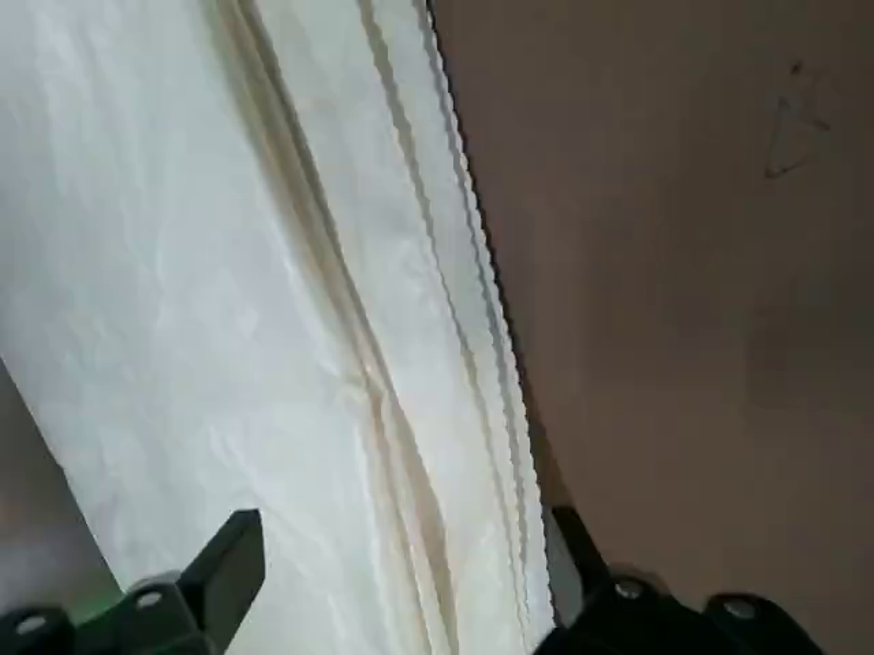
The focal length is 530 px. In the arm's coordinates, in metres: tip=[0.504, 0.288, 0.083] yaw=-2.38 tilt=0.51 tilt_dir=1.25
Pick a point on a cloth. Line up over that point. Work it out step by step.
Cloth: at (253, 319)
Spot straight below the gripper: (503, 400)
Offset right in the image ≈ -0.133 m
Offset up in the image ≈ 0.018 m
Image right, in the arm's axes = (cos(yaw), sin(yaw)) = (cos(-2.38), sin(-2.38)) = (-0.724, -0.690)
Image up, in the arm's axes = (-sin(yaw), cos(yaw)) = (0.690, -0.724)
Move = offset right * image right + offset up * image up = -0.133 * (-0.724, -0.690) + 0.018 * (0.690, -0.724) = (0.109, 0.079) m
Target = tip + move = (0.504, 0.288) + (0.109, 0.079) = (0.613, 0.367) m
Length of the move = sqrt(0.109^2 + 0.079^2) = 0.135 m
Already lined up (within 0.02 m)? 0.135 >= 0.02, so no
